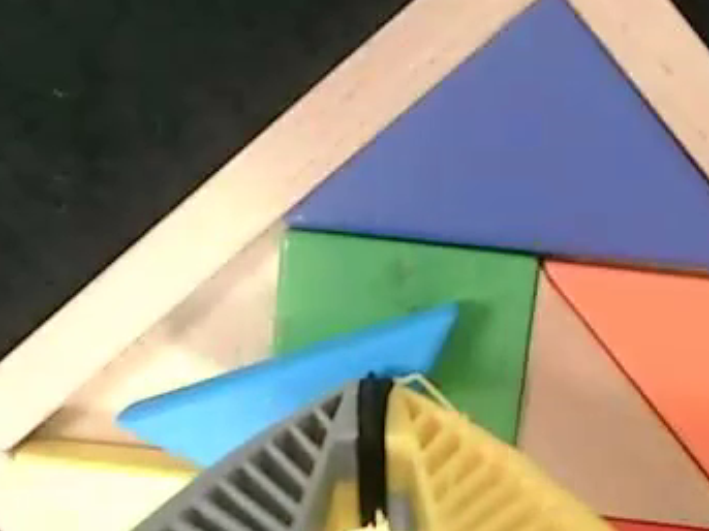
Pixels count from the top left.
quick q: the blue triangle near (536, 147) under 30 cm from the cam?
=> Yes
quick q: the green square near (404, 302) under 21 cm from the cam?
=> Yes
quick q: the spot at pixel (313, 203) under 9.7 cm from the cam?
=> No
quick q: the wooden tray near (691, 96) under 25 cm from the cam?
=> Yes
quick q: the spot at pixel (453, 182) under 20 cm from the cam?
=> Yes
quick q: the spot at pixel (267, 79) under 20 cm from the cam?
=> Yes
